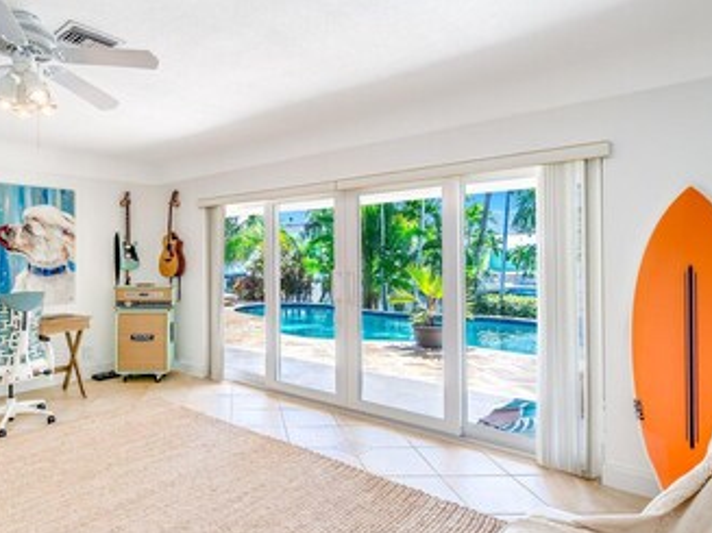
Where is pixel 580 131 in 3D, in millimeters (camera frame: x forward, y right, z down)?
(2995, 1172, -777)

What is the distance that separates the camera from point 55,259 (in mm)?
3992

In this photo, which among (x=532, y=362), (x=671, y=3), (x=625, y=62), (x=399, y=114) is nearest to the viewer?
(x=671, y=3)

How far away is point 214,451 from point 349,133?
2551 millimetres

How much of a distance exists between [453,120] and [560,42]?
2.91 ft

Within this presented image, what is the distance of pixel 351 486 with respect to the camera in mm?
2674

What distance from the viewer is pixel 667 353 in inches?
112

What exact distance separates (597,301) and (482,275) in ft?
2.32

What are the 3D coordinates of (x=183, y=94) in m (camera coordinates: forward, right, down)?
(2.73, -1.13, -1.10)

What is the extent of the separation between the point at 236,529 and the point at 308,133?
2.93 metres

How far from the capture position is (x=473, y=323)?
3616 millimetres

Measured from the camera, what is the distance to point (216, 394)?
418cm

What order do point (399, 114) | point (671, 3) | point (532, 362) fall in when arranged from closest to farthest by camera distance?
point (671, 3) → point (399, 114) → point (532, 362)

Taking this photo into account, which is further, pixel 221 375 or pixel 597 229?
pixel 221 375

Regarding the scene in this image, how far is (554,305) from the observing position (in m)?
3.09

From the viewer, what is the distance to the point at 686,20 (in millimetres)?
2399

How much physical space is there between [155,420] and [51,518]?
1.35 m

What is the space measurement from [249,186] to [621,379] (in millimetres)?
3119

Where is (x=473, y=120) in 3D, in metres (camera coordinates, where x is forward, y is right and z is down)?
(3.26, 0.67, -0.96)

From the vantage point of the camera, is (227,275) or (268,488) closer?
(268,488)

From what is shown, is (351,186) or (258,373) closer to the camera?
(351,186)

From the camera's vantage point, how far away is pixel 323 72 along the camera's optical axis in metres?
2.61

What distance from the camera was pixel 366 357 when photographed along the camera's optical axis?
4.14 m
